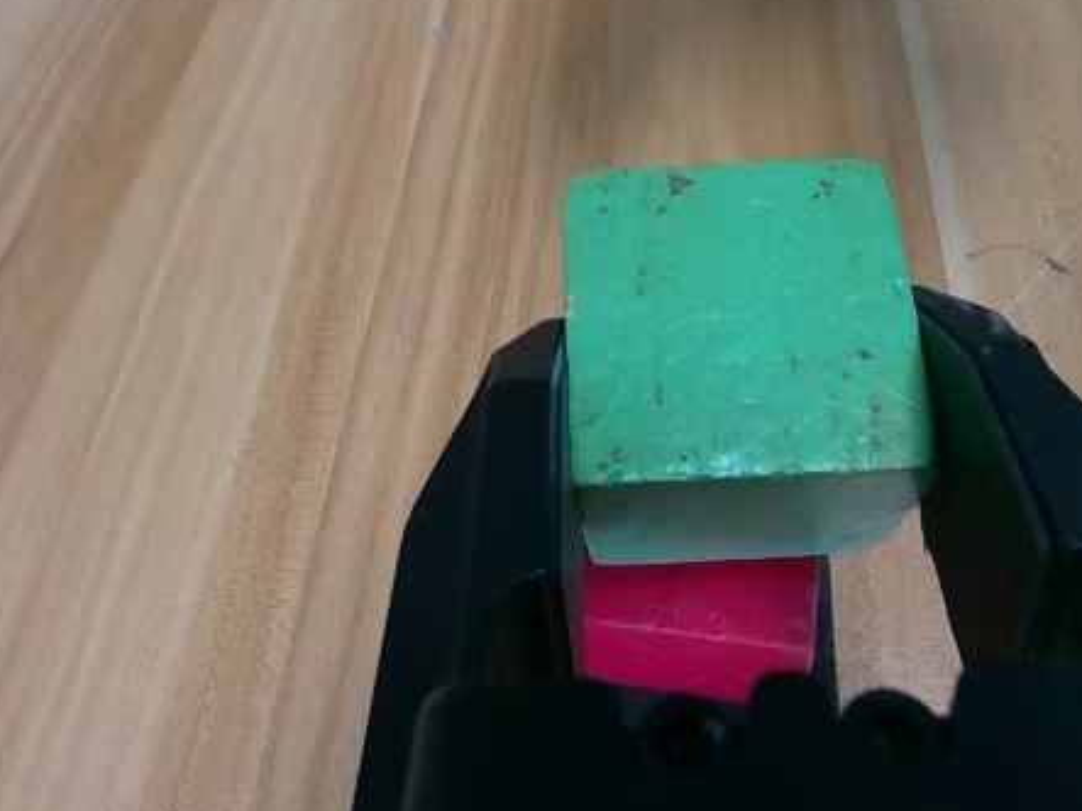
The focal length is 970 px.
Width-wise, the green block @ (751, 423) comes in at 4.1 centimetres.
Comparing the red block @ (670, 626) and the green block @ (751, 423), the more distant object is the red block.
